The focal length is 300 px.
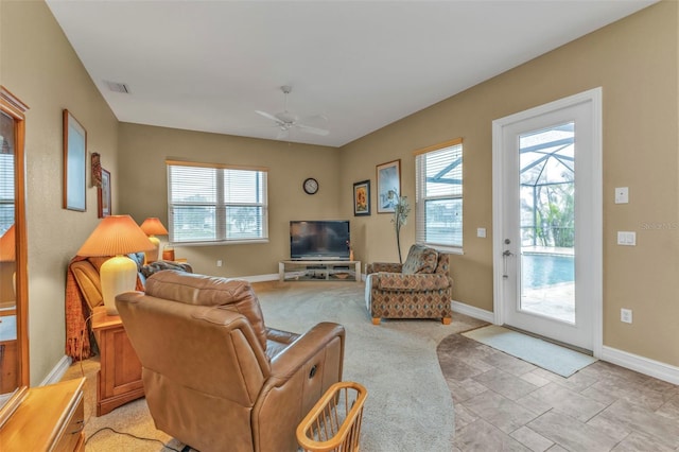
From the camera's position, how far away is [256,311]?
1.27 meters

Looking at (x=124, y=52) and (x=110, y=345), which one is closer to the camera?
(x=110, y=345)

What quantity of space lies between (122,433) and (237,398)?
3.77 feet

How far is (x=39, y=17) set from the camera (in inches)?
83.5

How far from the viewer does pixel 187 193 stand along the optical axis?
5434 mm

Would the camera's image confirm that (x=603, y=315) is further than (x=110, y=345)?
Yes

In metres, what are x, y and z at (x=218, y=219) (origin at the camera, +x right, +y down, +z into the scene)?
(-2.28, -0.13, 5.69)

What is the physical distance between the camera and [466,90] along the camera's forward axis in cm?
384

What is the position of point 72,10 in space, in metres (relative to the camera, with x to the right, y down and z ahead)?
(-2.03, -1.64, 2.30)

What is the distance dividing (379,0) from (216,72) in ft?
6.39

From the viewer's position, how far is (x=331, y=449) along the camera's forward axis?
1082mm

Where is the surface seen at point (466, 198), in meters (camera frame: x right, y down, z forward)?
(1.64, -0.35, 3.92)

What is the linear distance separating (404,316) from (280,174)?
393 cm

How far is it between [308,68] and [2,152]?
103 inches

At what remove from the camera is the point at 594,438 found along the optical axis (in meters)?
1.71

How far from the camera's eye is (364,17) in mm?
2441

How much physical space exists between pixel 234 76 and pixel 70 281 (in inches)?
101

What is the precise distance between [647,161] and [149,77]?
4818 millimetres

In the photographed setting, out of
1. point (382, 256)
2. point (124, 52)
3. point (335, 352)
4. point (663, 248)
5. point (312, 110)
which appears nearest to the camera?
point (335, 352)

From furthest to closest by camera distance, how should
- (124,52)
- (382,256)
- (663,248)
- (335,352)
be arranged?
1. (382,256)
2. (124,52)
3. (663,248)
4. (335,352)

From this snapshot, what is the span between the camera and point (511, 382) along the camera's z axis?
7.52ft

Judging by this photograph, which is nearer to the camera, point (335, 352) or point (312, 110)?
point (335, 352)

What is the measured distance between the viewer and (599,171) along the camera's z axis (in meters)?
2.62
